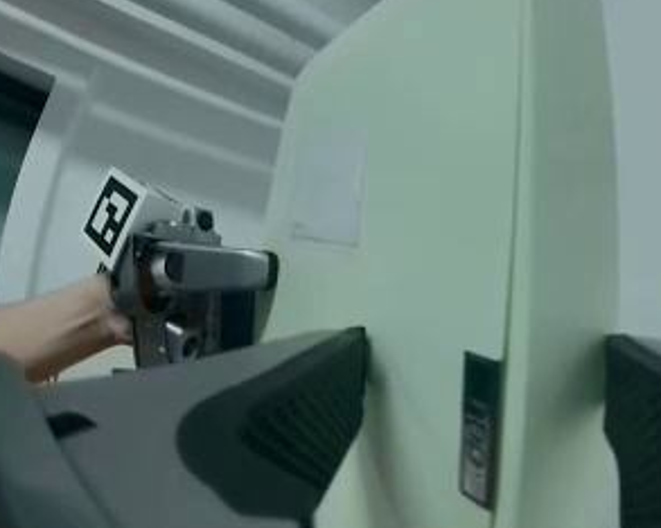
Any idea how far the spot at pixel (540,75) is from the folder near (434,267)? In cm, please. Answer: 5.6 cm.
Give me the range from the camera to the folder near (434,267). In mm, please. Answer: 85 mm.
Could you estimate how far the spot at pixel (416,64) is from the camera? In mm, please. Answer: 94 mm.
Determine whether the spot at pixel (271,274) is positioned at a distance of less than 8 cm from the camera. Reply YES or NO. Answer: NO.
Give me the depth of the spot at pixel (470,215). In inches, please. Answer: 2.9 in.
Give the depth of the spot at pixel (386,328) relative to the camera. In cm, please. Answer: 10.3 cm.
